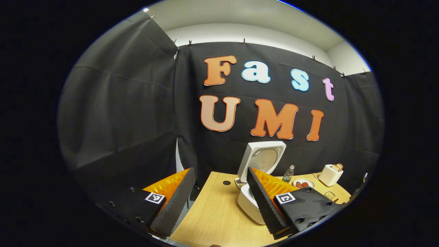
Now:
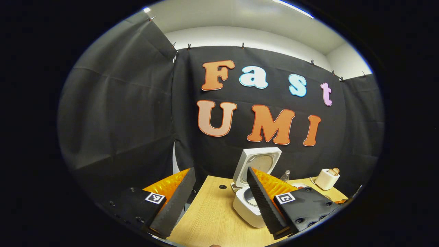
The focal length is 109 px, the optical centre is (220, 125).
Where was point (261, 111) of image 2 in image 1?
[264, 105]
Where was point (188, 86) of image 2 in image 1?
[190, 82]
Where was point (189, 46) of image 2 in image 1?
[190, 42]
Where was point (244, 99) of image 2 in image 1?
[247, 93]
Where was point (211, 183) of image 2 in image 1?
[215, 179]
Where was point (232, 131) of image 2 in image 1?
[235, 125]
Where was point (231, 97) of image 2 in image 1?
[234, 92]
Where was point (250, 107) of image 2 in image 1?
[253, 101]
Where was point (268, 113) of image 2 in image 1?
[271, 107]
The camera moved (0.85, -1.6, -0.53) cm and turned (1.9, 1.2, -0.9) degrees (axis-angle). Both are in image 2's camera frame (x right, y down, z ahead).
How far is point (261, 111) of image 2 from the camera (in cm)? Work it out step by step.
Match in image 1: (264, 105)
Lens distortion: small
With the camera's turn undone = (264, 105) rotated by (-1.9, -1.2, 0.9) degrees = (261, 110)
Shift in y = 110 - 111 = -1 px, too small to triangulate
Depth ≈ 78.3 cm
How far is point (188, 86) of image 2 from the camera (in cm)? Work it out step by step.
Match in image 1: (190, 82)
Lens distortion: too large to triangulate
Depth ≈ 93.7 cm
